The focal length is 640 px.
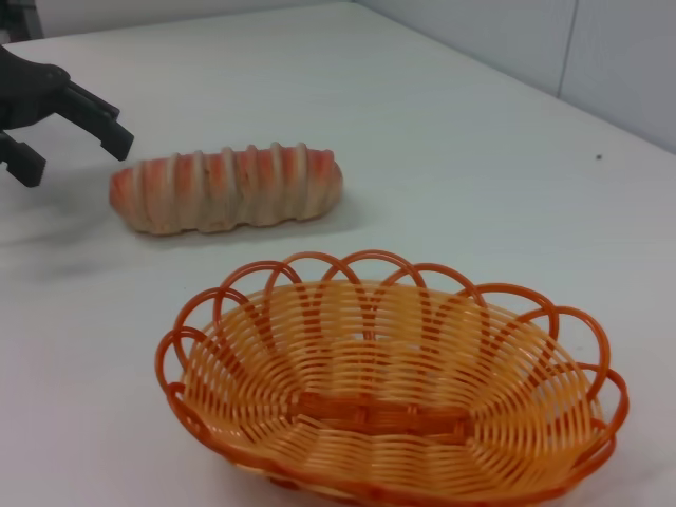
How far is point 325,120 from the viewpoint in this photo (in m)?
0.559

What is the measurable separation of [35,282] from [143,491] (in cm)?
16.8

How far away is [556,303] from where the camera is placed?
0.346m

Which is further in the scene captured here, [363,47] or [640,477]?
[363,47]

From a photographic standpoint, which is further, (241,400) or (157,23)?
(157,23)

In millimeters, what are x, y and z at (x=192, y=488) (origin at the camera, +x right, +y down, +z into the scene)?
(-60, 92, 253)

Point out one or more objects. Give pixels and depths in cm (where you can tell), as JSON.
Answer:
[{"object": "white bench", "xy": [465, 148], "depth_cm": 51.0}, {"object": "elongated cream toy loaf", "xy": [227, 189], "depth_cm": 38.8}, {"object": "oval orange plastic wire basket", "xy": [391, 392]}]

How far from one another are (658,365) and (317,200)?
0.691 feet

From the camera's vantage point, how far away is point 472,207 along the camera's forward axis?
16.99 inches

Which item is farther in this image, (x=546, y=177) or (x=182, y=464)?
(x=546, y=177)

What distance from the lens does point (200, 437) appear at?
0.727 ft

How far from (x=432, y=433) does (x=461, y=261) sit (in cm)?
14.4

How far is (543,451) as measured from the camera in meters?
0.230

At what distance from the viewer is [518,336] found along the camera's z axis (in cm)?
26.8

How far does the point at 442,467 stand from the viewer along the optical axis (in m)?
0.243

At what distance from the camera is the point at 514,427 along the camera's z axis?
246mm

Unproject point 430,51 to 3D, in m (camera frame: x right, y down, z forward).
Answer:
(0.096, -0.228, 0.718)

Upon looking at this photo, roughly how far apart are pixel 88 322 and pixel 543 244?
0.265 metres
